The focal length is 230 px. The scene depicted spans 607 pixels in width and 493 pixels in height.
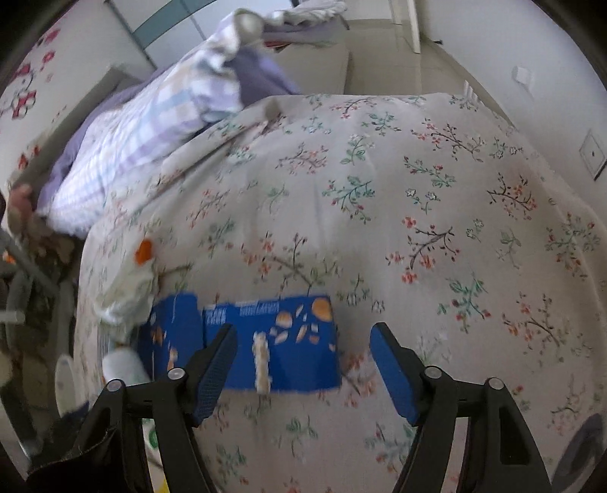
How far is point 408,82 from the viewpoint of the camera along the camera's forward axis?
3.177ft

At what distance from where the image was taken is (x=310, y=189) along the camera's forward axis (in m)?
0.205

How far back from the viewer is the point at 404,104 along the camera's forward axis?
0.209 metres

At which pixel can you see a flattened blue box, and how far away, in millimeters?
(273, 341), 135 millimeters

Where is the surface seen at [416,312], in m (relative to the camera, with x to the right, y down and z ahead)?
(0.074, 0.030, 0.141)

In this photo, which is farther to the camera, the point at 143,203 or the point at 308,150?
the point at 143,203

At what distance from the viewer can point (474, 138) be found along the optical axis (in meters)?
0.172

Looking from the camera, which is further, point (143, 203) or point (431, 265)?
point (143, 203)

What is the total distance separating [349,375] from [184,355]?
0.110m

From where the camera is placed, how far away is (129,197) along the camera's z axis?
9.83 inches

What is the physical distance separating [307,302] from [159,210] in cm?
21.9

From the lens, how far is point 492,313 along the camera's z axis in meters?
0.122

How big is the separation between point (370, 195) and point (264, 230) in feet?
0.313

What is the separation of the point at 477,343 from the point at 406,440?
0.079 meters

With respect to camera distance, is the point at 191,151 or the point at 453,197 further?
the point at 191,151

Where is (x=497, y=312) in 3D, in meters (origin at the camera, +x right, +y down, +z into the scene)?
(0.134, 0.032, 0.121)

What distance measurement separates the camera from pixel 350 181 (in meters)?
0.195

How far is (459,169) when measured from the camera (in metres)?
0.171
